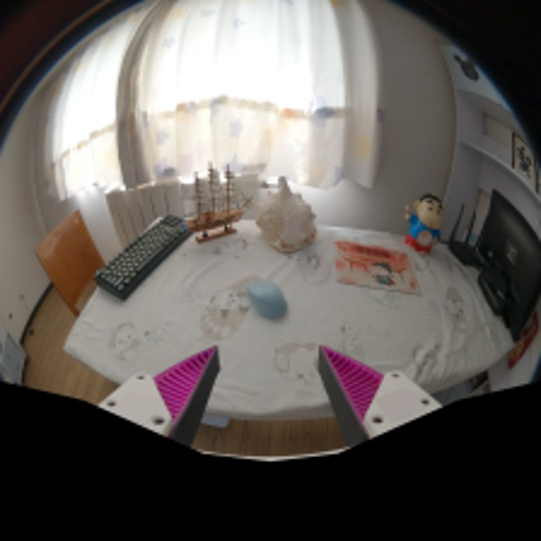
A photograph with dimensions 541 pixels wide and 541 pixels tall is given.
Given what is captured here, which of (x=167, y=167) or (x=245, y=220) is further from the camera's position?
(x=167, y=167)

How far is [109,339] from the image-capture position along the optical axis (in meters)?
0.320

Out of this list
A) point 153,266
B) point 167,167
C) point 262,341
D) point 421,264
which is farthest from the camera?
point 167,167

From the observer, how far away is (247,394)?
291mm

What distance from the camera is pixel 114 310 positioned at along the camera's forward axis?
1.239 ft

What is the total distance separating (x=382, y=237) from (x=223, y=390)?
694 millimetres

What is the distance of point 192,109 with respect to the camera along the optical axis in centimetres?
59.8

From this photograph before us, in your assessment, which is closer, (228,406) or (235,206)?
(228,406)

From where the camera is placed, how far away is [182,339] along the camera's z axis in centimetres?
35.8

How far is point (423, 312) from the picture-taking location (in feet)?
1.395

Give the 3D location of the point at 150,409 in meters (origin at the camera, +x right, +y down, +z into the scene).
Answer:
(-0.053, 0.061, 0.065)

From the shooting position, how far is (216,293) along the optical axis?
1.496ft

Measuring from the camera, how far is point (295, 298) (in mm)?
459

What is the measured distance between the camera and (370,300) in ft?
1.505

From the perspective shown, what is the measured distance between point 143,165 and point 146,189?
0.149m

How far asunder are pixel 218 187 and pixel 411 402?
1.904 ft

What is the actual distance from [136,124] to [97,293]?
642 millimetres

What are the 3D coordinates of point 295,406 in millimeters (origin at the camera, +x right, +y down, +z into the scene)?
(39, 214, 278)

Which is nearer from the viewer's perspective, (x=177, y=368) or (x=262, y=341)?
(x=177, y=368)

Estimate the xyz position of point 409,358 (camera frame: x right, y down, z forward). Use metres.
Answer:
(0.284, 0.182, 0.334)

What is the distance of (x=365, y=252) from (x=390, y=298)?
19.1 cm

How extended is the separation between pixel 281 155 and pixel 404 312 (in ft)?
2.178

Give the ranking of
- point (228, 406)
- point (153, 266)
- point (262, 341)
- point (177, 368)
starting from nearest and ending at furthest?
1. point (177, 368)
2. point (228, 406)
3. point (262, 341)
4. point (153, 266)
